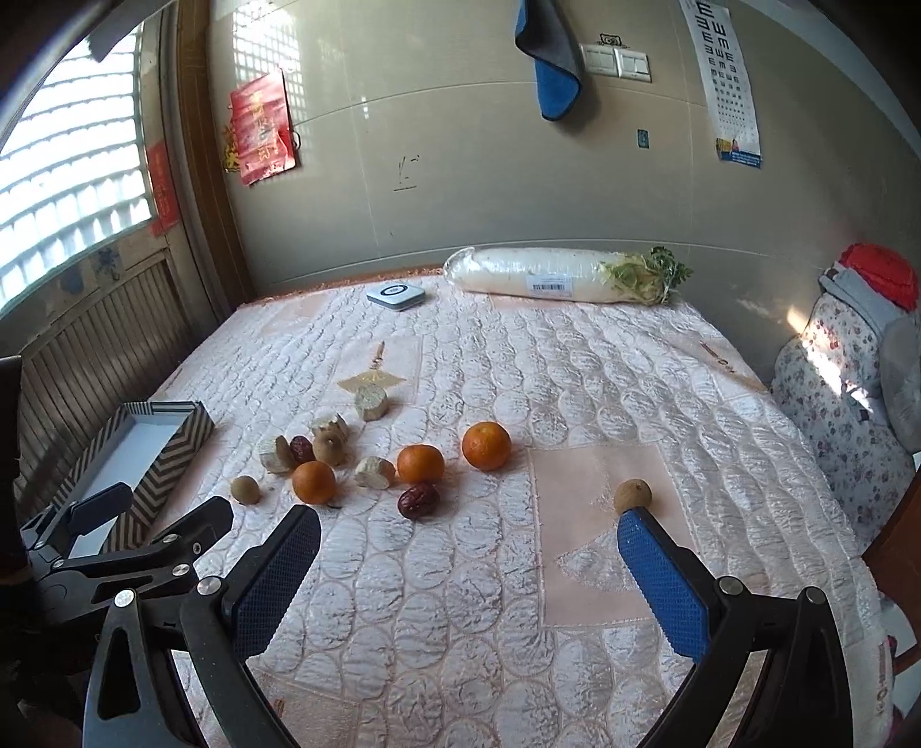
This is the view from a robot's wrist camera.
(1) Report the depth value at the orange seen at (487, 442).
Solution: 23.6 cm.
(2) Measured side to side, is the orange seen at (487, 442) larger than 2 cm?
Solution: Yes.
